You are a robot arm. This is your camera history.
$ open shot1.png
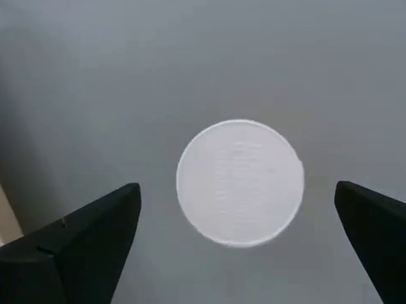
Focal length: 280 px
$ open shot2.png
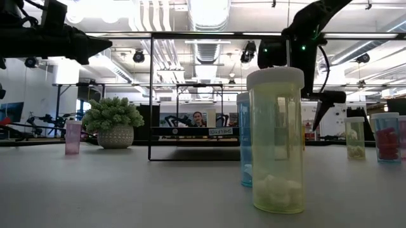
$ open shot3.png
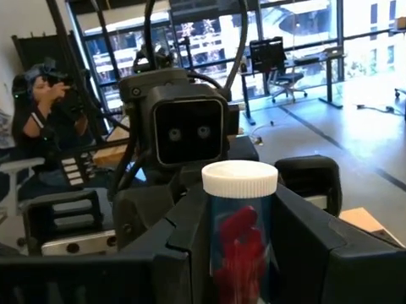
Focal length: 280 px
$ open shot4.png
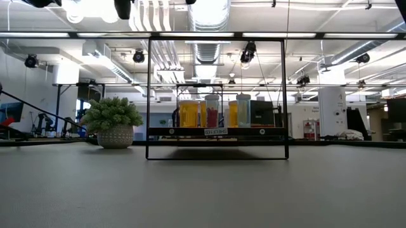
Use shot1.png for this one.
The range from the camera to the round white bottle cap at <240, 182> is 9 centimeters.
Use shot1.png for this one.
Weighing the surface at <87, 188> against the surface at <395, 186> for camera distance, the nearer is the surface at <395, 186>.
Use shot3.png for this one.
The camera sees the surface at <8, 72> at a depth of 296 centimeters.
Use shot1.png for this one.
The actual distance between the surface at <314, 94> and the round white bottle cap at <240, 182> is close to 9 centimeters.
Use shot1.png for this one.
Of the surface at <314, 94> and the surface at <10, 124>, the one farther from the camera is the surface at <10, 124>.
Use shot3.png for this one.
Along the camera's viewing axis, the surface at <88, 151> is 167 centimeters out.
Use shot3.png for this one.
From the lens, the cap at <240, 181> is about 9 centimeters away.
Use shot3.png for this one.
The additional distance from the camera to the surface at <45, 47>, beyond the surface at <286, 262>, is 297 centimeters.
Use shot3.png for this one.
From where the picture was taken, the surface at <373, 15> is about 392 centimeters away.
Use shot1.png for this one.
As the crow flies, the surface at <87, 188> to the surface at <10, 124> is 6 centimeters.
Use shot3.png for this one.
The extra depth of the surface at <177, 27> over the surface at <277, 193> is 371 centimeters.
